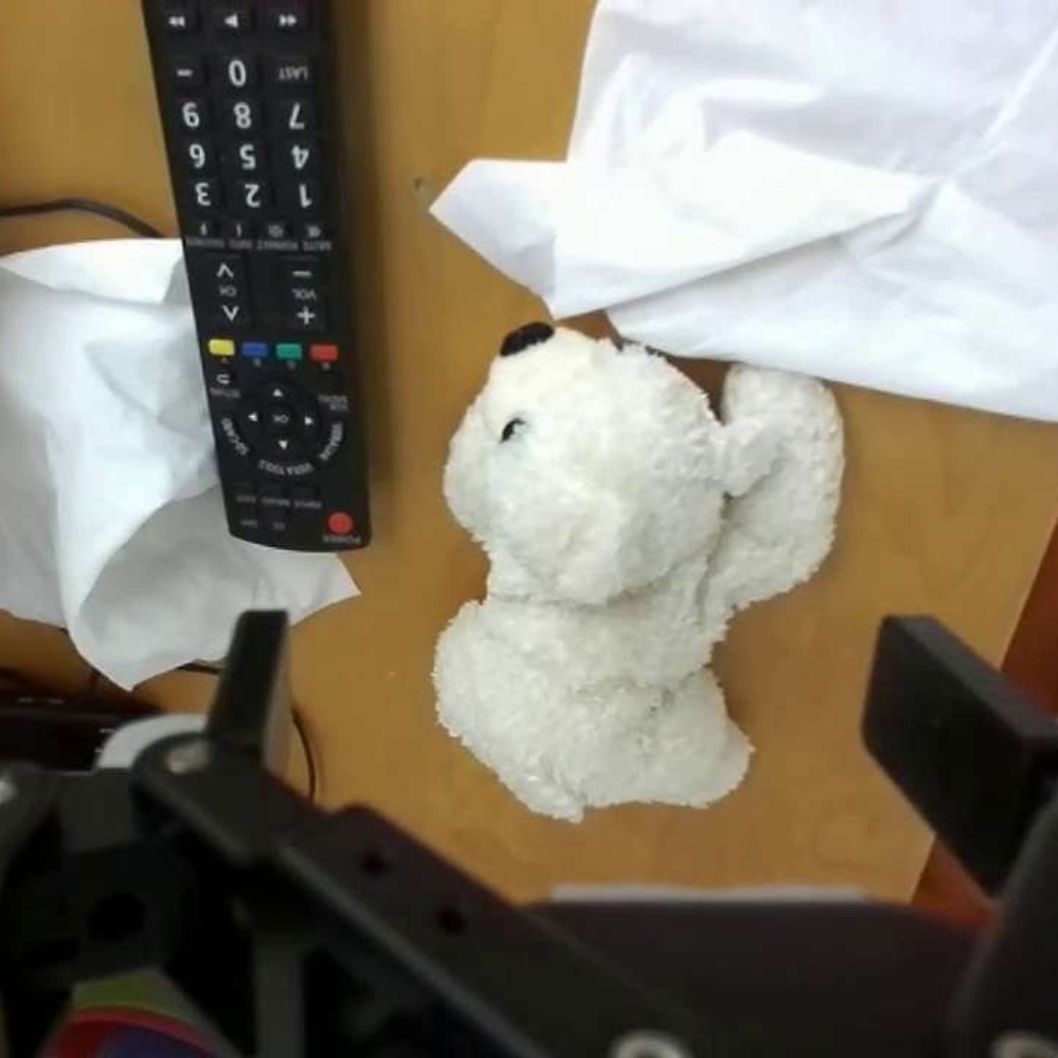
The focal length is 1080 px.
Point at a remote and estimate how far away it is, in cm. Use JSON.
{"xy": [241, 49], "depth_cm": 27.4}
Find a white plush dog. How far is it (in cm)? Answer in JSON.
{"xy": [647, 512], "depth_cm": 27.3}
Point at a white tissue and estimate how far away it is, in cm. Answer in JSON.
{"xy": [72, 523], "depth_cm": 31.8}
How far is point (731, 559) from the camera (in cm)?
31.5
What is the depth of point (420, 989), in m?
0.077
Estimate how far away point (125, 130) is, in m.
0.318
